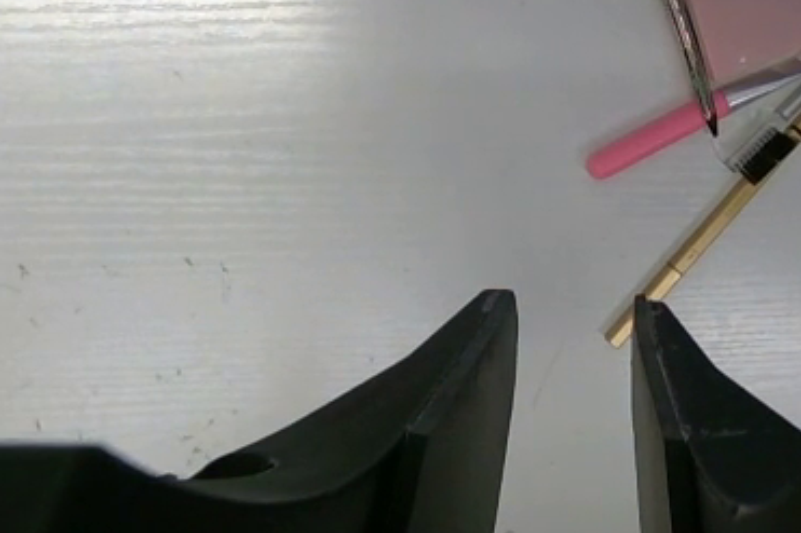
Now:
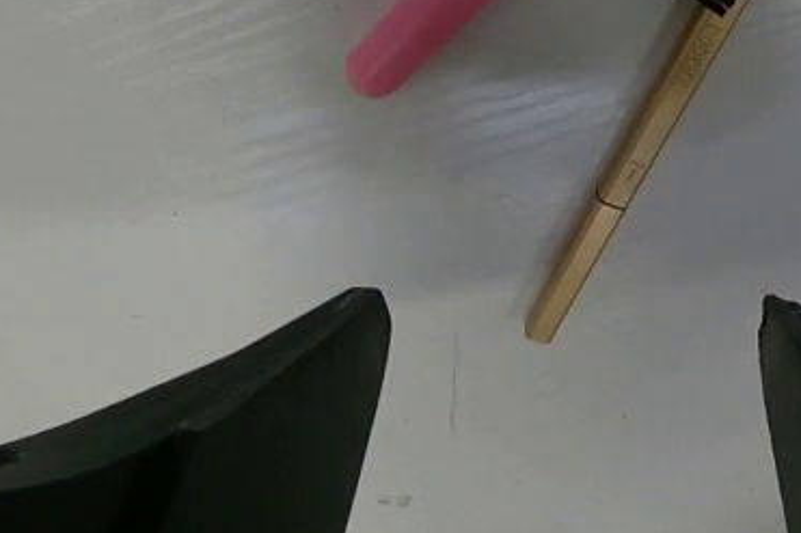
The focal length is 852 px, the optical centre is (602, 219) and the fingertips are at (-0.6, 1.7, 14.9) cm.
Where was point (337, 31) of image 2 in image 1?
[589, 144]
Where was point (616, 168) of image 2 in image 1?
[684, 251]
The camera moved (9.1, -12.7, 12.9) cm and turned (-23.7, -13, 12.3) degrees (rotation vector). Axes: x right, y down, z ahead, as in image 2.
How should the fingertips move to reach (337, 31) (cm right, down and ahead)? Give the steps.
Same point in image 1: (589, 144)
Lens distortion: small
With the camera's turn undone = (589, 144) rotated by (23.7, 13, -12.3) degrees = (737, -270)
Parallax in x = 737 − 337 = 400 px
Pixels from centre = 737 − 602 = 135 px
Depth = (focal length × move right − pixels from centre × move ahead) ÷ parallax = (852 × 9.1 − 135 × 12.9) ÷ 400 = (7753.2 − 1741.5) ÷ 400 = 6011.7 ÷ 400 = 15.0 cm
Right of the camera = (x − centre x) × depth ÷ focal length = (337 − 602) × 15.0 ÷ 852 = -4.7 cm
Down from the camera = (y − centre y) × depth ÷ focal length = (31 − 219) × 15.0 ÷ 852 = -3.3 cm
Offset = (right, down, depth) − fingertips = (-4.7, -3.3, 15.0) − (-0.6, 1.7, 14.9) = (-4.1, -5.0, 0.1) cm
Between the fingers? no
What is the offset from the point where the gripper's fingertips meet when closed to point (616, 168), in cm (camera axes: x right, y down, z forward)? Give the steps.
Same point in image 1: (684, 251)
Lens distortion: small
With the camera's turn undone = (684, 251) rotated by (23.7, 13, -12.3) degrees = (868, -169)
Parallax in y = -169 − 168 = -337 px
Pixels from centre = -169 − 219 = -388 px
Depth = (focal length × move down − pixels from centre × move ahead) ÷ parallax = (852 × (-12.7) − (-388) × 12.9) ÷ (-337) = (-10820.4 − (-5005.2)) ÷ (-337) = -5815.2 ÷ (-337) = 17.3 cm
Right of the camera = (x − centre x) × depth ÷ focal length = (616 − 602) × 17.3 ÷ 852 = 0.3 cm
Down from the camera = (y − centre y) × depth ÷ focal length = (168 − 219) × 17.3 ÷ 852 = -1.0 cm
Offset = (right, down, depth) − fingertips = (0.3, -1.0, 17.3) − (-0.6, 1.7, 14.9) = (0.9, -2.7, 2.4) cm
Between the fingers? no
